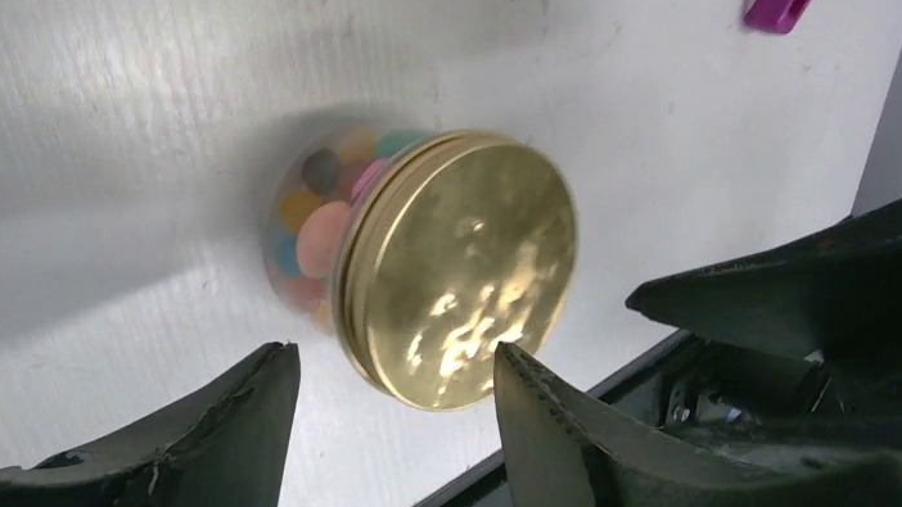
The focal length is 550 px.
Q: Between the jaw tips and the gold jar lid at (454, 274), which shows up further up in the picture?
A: The gold jar lid at (454, 274)
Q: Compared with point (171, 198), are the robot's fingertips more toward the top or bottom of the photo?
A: Bottom
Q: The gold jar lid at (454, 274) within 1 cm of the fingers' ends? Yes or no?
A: No
